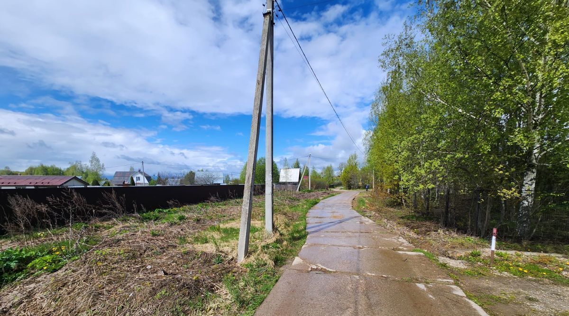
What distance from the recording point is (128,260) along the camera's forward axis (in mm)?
4715

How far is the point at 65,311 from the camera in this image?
318 cm

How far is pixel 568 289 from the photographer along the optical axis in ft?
14.3

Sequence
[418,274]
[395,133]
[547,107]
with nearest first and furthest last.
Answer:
[418,274]
[547,107]
[395,133]

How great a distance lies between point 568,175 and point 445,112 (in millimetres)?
3917

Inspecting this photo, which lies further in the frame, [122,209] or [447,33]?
[122,209]

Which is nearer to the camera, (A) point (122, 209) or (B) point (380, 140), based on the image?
(A) point (122, 209)

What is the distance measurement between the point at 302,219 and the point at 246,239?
6.54 meters

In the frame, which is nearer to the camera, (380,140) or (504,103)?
(504,103)

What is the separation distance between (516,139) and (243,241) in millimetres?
7593

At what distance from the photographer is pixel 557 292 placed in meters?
4.18

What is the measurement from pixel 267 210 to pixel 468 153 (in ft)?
22.1

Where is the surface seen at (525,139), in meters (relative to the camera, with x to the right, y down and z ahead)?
(6.47, -0.50, 6.37)

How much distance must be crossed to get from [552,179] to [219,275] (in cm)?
1115

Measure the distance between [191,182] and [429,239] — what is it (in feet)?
107

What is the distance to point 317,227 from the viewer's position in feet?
32.7

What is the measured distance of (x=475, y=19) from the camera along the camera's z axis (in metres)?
7.73

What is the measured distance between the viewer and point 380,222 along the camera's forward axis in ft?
36.6

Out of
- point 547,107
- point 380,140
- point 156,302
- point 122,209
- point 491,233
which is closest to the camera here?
point 156,302

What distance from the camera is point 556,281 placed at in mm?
4645

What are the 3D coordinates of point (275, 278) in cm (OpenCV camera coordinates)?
(-17, 237, 467)

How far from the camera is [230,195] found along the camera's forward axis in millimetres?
21547

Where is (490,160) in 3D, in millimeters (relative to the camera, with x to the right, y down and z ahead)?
(6405, 66, 7363)
